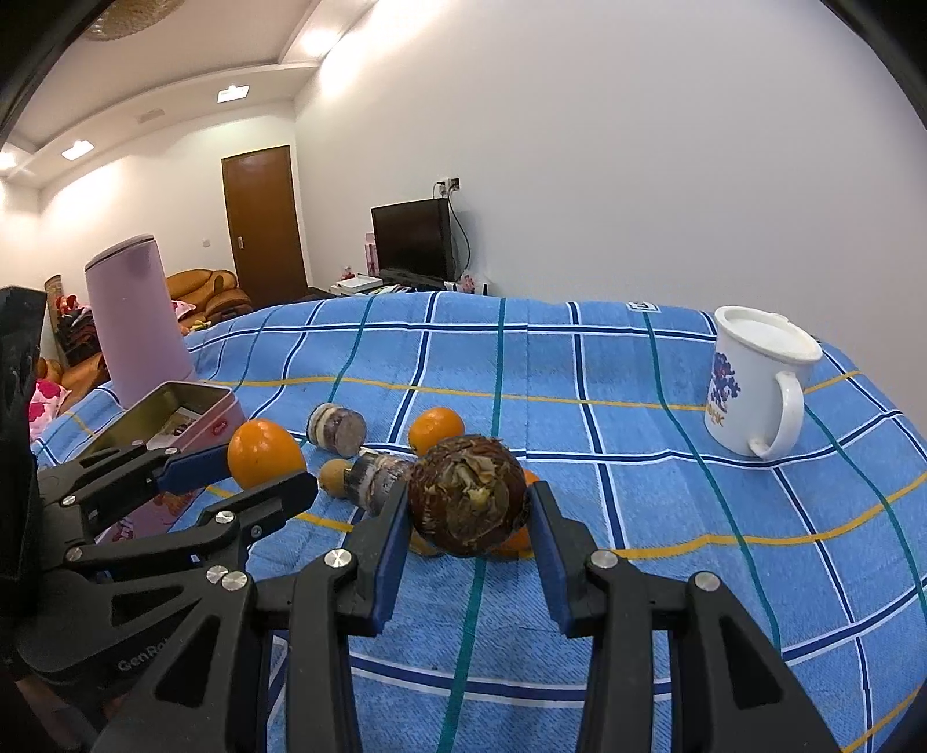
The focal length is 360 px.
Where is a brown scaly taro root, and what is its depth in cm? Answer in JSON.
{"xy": [468, 503], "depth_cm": 9.8}
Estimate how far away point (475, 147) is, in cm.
141.1
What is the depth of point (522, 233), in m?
1.446
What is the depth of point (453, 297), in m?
0.379
